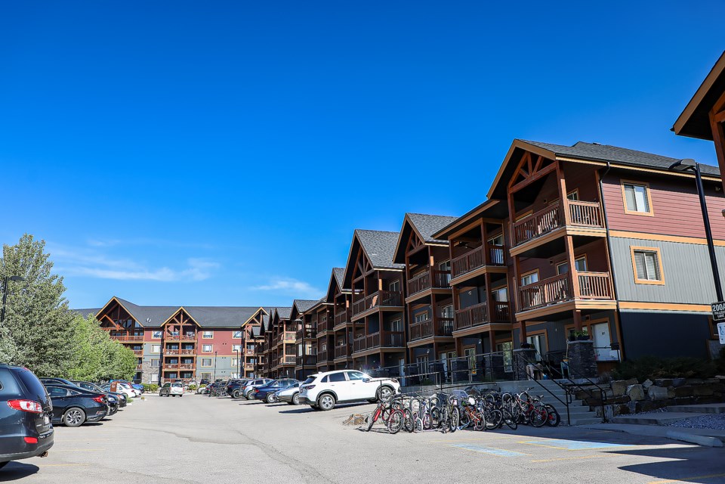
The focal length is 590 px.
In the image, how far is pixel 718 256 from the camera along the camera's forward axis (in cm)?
2411

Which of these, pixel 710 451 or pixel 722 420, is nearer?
pixel 710 451

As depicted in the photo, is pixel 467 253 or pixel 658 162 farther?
pixel 467 253

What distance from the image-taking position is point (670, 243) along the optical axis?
937 inches

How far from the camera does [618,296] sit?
2189cm

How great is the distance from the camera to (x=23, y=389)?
927 cm

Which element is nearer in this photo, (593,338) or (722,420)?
(722,420)

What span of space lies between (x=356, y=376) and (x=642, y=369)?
41.4 ft

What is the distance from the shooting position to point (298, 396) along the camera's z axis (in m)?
27.1

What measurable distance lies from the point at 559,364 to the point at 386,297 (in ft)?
60.5

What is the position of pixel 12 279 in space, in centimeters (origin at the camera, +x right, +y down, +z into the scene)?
(-1625, 174, 2753)

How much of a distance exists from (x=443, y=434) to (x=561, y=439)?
3390 millimetres

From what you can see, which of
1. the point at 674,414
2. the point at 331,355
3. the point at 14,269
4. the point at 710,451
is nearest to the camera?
the point at 710,451

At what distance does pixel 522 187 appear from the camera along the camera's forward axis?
83.0 feet

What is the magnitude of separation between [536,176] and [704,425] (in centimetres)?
1215

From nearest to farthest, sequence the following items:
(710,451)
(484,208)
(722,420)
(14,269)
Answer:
1. (710,451)
2. (722,420)
3. (484,208)
4. (14,269)

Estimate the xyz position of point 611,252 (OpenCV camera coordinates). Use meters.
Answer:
(9.40, 0.39, 22.41)

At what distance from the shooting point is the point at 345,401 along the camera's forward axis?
27.0m

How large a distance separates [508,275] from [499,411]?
12.8 m

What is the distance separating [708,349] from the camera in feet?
74.0

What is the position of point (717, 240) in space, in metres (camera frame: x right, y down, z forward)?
(14.56, -0.08, 24.34)

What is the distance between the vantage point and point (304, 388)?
26.8 meters

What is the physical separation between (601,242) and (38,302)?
106 ft
